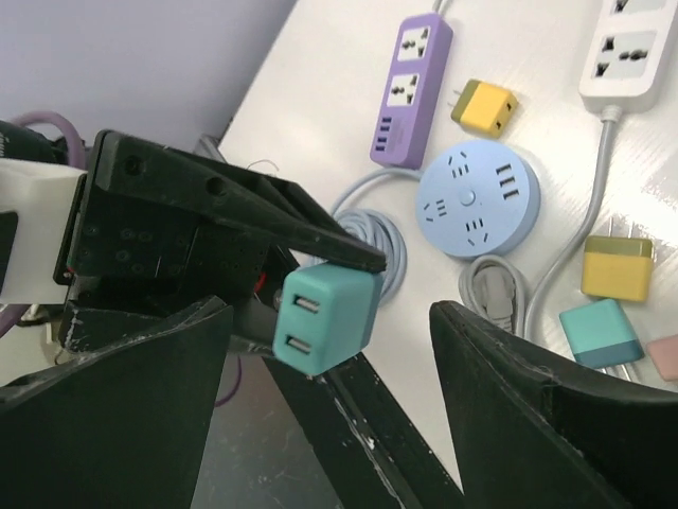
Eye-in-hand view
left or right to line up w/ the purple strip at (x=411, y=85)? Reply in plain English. Right, judging by the image.
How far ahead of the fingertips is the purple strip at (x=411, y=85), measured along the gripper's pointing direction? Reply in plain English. Estimated 32.4 cm.
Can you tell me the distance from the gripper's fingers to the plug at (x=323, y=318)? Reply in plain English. roughly 1.5 cm
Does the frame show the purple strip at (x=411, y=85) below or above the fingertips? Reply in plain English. The purple strip at (x=411, y=85) appears above the fingertips in the frame.
